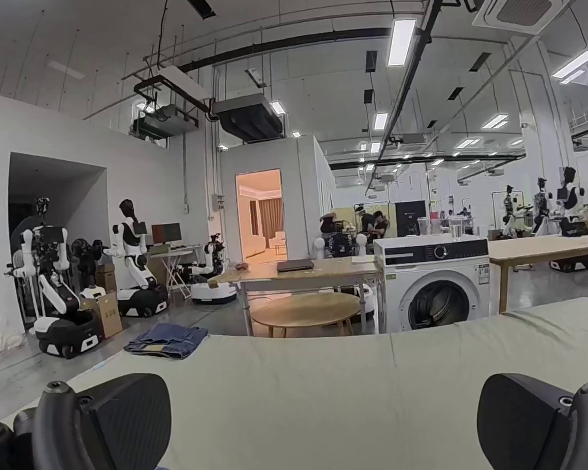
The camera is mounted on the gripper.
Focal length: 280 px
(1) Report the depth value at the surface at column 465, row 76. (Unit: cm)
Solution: 644.6cm or so.
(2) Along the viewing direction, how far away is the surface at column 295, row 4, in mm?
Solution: The camera is 4115mm from the surface at column 295, row 4.
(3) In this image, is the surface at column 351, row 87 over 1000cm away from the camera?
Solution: no
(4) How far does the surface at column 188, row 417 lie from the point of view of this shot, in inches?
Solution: The surface at column 188, row 417 sits about 20.8in away.
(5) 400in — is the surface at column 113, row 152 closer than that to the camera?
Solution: yes
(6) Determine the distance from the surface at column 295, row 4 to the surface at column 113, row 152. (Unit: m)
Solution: They're about 4.280m apart.
